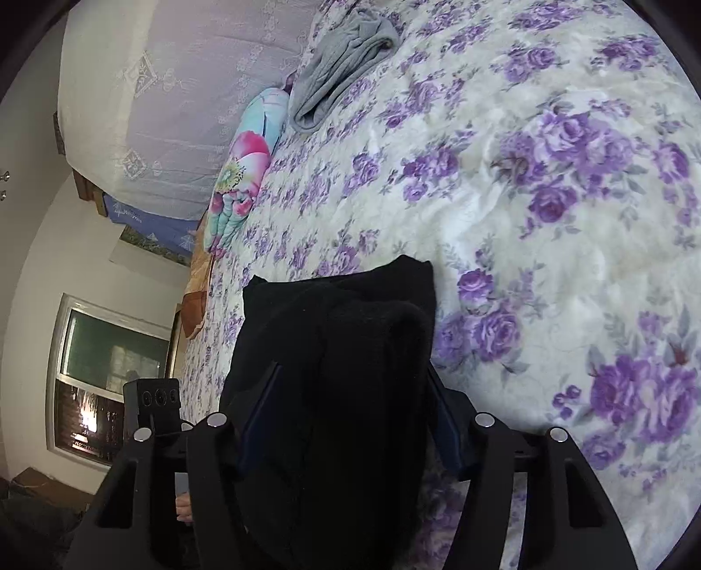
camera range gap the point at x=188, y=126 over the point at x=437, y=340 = 59.4 cm
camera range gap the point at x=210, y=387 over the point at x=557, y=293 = 40.0 cm
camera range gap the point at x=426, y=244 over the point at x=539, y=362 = 5.9 cm
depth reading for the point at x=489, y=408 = 8.5 cm
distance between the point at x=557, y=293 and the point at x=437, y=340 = 5.6 cm
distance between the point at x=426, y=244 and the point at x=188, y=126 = 106.0 cm
